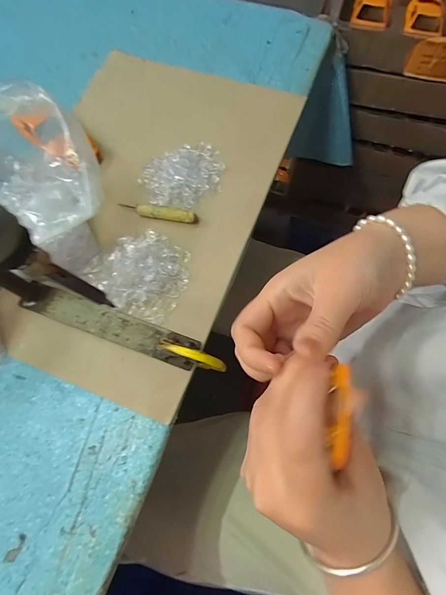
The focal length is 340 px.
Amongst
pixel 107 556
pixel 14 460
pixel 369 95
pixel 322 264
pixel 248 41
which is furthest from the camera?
pixel 369 95

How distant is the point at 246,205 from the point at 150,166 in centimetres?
12.2

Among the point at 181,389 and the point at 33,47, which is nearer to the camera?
the point at 181,389

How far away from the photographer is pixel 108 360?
318mm

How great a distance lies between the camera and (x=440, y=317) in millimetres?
252

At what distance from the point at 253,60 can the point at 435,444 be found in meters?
0.482

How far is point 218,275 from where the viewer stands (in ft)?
1.133

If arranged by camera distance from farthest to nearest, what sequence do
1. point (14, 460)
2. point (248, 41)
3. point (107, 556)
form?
point (248, 41) → point (14, 460) → point (107, 556)

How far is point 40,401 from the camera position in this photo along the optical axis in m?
0.310

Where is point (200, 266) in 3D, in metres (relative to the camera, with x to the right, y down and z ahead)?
(-0.023, -0.031, 0.348)

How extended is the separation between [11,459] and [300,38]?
58.7cm

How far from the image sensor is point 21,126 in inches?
15.80

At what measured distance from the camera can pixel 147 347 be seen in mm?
319

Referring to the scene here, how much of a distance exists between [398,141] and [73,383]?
614 millimetres

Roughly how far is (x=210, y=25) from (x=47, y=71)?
23.8cm

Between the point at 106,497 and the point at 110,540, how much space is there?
30 mm

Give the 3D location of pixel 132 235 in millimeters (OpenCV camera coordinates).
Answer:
(-99, -68, 372)

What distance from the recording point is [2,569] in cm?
26.4

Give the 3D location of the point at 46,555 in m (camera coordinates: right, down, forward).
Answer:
(-0.137, 0.200, 0.265)

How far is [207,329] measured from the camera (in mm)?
326

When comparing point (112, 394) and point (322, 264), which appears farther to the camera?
point (112, 394)

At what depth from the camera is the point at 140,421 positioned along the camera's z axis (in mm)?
298

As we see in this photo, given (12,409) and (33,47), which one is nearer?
(12,409)
